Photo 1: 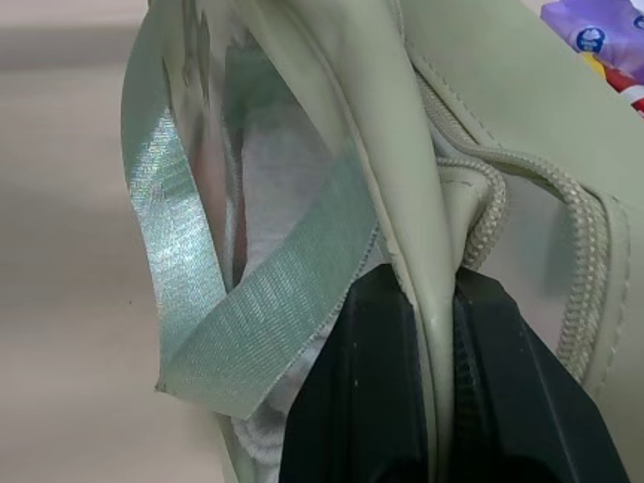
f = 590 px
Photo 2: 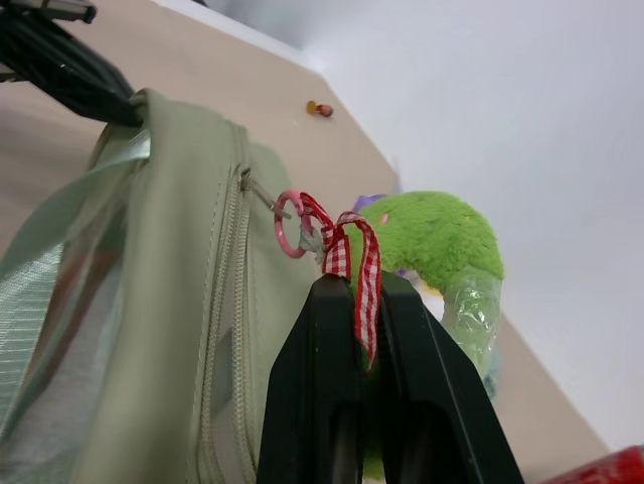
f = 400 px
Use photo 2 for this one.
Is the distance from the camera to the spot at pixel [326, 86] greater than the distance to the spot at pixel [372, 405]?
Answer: yes
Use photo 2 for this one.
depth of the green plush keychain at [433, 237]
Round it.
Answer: Maybe 4 inches.
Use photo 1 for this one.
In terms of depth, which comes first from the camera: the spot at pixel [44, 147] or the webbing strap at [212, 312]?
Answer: The webbing strap at [212, 312] is nearer the lens.
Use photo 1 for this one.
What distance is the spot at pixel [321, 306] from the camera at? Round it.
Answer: Maybe 4 inches.
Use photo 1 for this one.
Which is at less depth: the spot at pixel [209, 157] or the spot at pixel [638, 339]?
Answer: The spot at pixel [638, 339], I think.
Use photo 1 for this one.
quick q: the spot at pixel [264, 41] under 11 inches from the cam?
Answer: yes
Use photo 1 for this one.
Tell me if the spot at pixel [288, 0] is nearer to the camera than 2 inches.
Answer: no
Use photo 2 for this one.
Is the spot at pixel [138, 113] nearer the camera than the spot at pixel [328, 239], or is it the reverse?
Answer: It's the spot at pixel [328, 239].
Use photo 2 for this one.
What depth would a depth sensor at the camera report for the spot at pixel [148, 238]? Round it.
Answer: The camera is 5 inches from the spot at pixel [148, 238].
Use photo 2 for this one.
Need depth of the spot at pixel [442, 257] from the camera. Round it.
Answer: Estimated at 4 inches.
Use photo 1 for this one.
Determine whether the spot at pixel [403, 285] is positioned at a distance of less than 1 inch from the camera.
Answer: no
